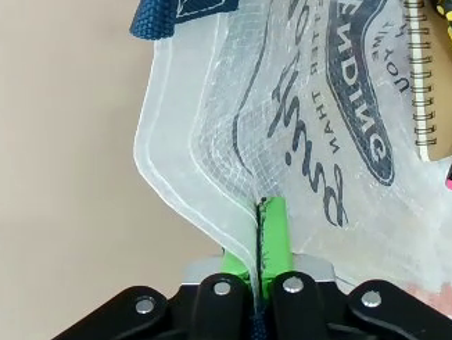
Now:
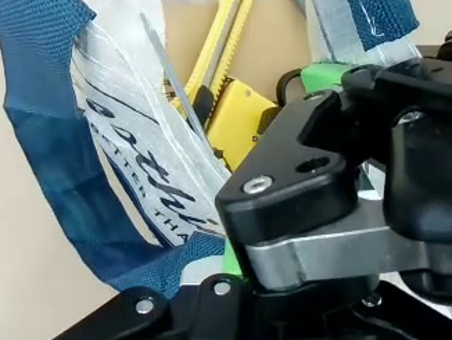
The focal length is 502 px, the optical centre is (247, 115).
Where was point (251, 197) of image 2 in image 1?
moved
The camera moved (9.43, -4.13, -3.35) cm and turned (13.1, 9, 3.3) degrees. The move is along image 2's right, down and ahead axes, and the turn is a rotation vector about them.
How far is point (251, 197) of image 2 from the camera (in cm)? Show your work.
In image 1: it moved, so can't triangulate
Depth by eye ~ 9.9 cm
